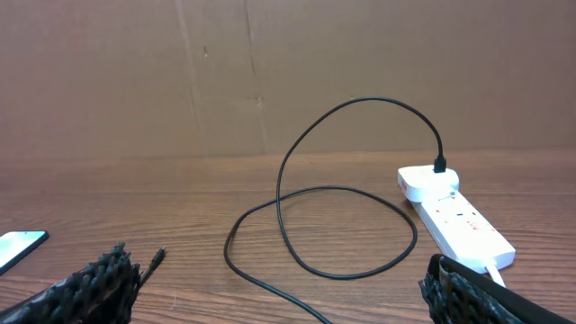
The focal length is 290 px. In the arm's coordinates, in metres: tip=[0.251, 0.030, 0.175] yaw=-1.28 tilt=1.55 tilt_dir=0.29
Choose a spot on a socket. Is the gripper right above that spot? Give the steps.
Socket: pixel (459, 216)
Where the gripper would land: below the picture
Gap right in the picture ≈ 0.196 m
Gap up in the picture ≈ 0.218 m
Picture right, in the arm's axes = (cos(yaw), sin(yaw)) = (cos(-1.28), sin(-1.28)) = (0.287, -0.958)
Picture up, in the arm's axes = (-sin(yaw), cos(yaw)) = (0.958, 0.287)
Move = gap right × picture right + gap up × picture up = 0.196 × (0.287, -0.958) + 0.218 × (0.958, 0.287) = (0.265, -0.125) m
Goal = tip + move = (0.251, 0.030) + (0.265, -0.125) = (0.516, -0.095) m
Distance to move = √(0.265² + (-0.125)²) = 0.293 m
Lined up (within 0.02 m)? 0.293 ≥ 0.02, so no
